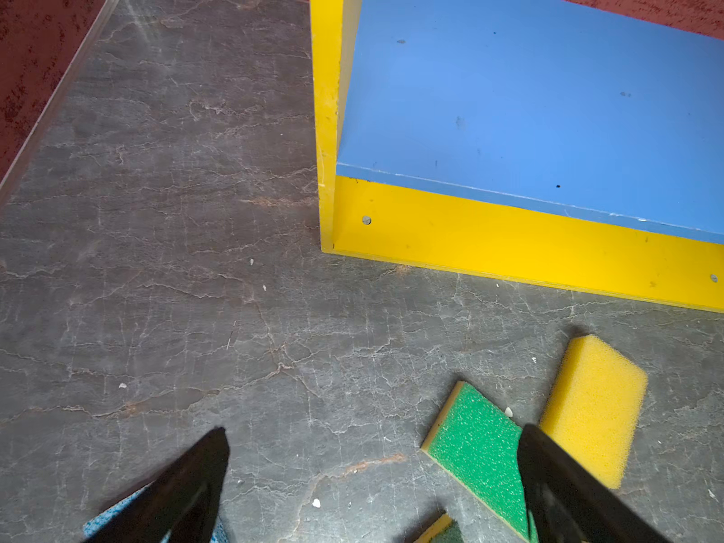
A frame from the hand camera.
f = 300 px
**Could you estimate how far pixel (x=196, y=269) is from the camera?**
304 mm

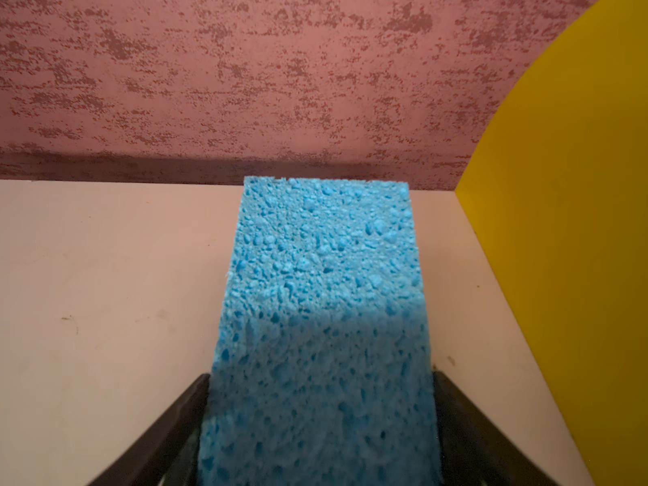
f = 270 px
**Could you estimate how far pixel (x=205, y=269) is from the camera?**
138 mm

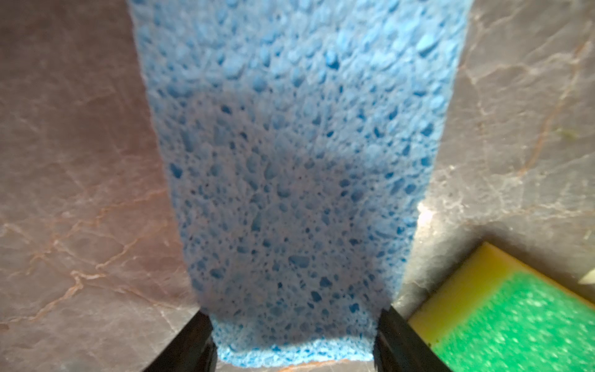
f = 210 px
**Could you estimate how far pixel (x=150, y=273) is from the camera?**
90 mm

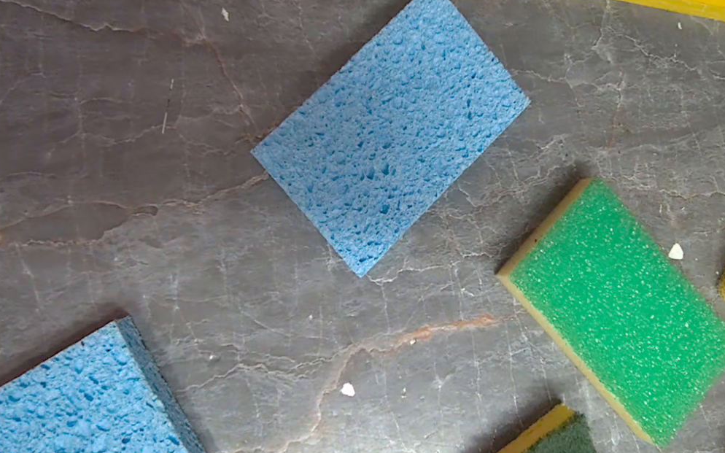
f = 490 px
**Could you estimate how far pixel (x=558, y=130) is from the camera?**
255 mm

